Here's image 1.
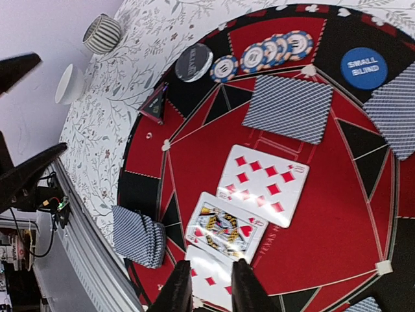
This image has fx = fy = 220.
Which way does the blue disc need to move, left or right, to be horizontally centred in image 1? left
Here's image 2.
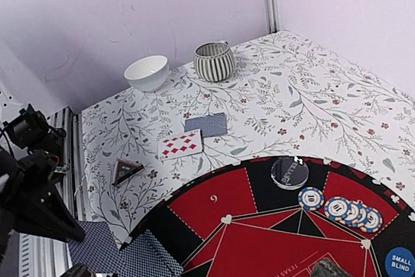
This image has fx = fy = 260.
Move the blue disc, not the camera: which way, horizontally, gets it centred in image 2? left
